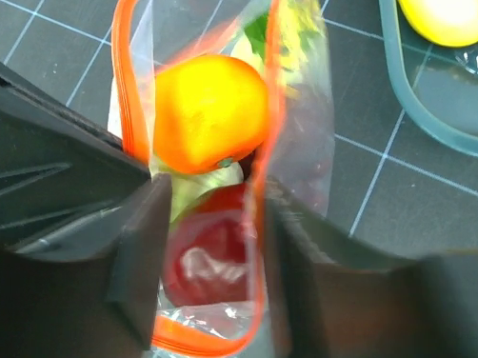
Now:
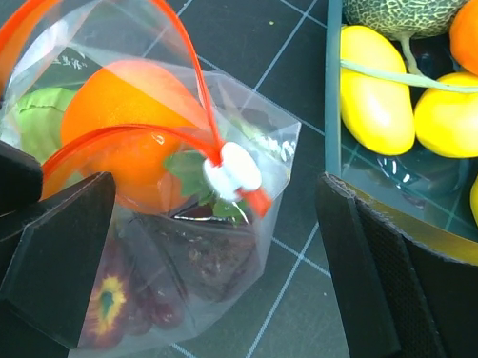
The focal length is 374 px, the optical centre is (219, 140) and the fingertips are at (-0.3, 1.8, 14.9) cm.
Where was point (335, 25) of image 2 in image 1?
out of view
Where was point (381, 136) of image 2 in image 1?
[452, 28]
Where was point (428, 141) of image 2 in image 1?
out of view
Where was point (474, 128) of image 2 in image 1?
out of view
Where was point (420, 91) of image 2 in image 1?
out of view
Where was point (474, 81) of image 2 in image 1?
out of view
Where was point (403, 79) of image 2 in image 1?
out of view
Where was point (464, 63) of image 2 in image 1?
out of view
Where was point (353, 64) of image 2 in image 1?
out of view
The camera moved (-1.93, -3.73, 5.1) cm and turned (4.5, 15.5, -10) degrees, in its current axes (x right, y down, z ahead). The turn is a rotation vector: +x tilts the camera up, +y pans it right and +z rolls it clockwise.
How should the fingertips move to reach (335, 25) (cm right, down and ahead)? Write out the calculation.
Same point in image 1: out of view, so can't triangulate
Depth: about 29.5 cm
Right of the camera = (x - centre x) * depth / focal length = (335 - 219) * 29.5 / 374 = 9.1 cm
Down from the camera = (y - centre y) * depth / focal length = (25 - 140) * 29.5 / 374 = -9.1 cm
From the fingertips = (right, down, depth) - fingertips = (9.1, -9.1, 29.5) - (-0.3, 1.8, 14.9) = (9.4, -10.9, 14.6) cm
Would closing now pinch that exact spot? no
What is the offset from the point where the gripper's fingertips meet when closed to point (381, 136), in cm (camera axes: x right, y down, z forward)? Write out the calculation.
Same point in image 1: (452, 28)
Lens distortion: small
Without the rotation = (452, 28) rotated by (-4.5, -15.5, 10) degrees = (338, 99)
Disparity in x = 338 - 381 = -43 px
Pixels from centre = 338 - 219 = 119 px
Depth = (focal length * move right - pixels from centre * move ahead) / disparity = (374 * (-1.93) - 119 * 5.1) / (-43) = (-721.82 - 606.9) / (-43) = -1328.72 / (-43) = 30.9 cm
Right of the camera = (x - centre x) * depth / focal length = (381 - 219) * 30.9 / 374 = 13.4 cm
Down from the camera = (y - centre y) * depth / focal length = (136 - 140) * 30.9 / 374 = -0.3 cm
From the fingertips = (right, down, depth) - fingertips = (13.4, -0.3, 30.9) - (-0.3, 1.8, 14.9) = (13.7, -2.1, 16.0) cm
Would closing now pinch that exact spot? no
